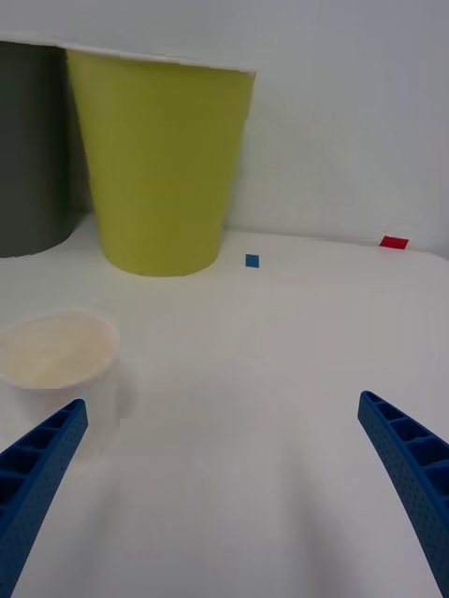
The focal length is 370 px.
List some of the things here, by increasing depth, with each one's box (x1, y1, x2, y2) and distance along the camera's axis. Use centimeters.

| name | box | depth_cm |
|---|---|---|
| white plastic cup | [0, 312, 120, 461] | 23.5 |
| yellow-green bucket | [67, 50, 254, 276] | 34.7 |
| dark gray bucket | [0, 42, 72, 257] | 43.8 |
| blue square | [246, 254, 259, 268] | 51.2 |
| red square | [380, 235, 409, 249] | 60.9 |

